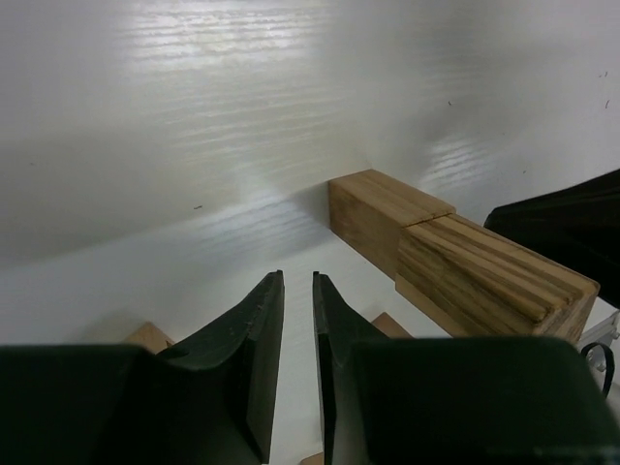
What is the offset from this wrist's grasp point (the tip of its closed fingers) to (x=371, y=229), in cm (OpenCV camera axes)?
(3.3, -2.0, 2.1)

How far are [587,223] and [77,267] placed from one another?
0.227 meters

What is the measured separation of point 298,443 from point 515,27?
30.4 cm

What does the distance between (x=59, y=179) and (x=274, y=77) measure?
9.3cm

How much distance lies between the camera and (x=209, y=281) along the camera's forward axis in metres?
0.186

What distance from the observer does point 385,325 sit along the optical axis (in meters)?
0.253

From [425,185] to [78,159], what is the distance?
18.0 centimetres

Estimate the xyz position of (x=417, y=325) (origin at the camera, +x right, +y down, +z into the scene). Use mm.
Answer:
(78, 70, 286)

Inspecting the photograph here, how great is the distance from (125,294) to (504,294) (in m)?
0.152

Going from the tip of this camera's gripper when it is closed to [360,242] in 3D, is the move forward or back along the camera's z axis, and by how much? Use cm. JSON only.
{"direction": "forward", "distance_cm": 3.4}

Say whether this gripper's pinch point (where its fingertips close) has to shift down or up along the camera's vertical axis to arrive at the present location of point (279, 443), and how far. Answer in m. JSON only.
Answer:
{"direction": "down", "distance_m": 0.129}

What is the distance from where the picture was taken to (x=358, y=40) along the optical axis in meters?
0.173

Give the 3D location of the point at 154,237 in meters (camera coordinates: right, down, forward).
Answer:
(-0.069, 0.002, 0.164)

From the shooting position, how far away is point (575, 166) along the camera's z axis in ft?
0.997

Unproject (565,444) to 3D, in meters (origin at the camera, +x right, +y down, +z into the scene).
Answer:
(0.019, 0.016, 0.029)

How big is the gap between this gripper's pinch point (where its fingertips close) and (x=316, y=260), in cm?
6.5

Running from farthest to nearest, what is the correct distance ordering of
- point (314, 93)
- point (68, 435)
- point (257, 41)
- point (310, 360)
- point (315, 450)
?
point (315, 450) > point (310, 360) > point (314, 93) > point (257, 41) > point (68, 435)

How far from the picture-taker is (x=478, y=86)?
0.219m

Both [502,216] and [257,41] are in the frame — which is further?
[502,216]

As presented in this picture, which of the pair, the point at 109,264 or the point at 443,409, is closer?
the point at 443,409

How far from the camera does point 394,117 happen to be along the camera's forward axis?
199 mm

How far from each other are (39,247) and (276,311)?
3.87 inches

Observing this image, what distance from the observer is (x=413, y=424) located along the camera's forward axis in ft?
0.098

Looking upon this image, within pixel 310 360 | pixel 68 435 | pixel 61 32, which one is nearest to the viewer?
pixel 68 435

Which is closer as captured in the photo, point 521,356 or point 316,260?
point 521,356

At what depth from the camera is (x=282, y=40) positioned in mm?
157

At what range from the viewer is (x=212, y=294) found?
0.190 m
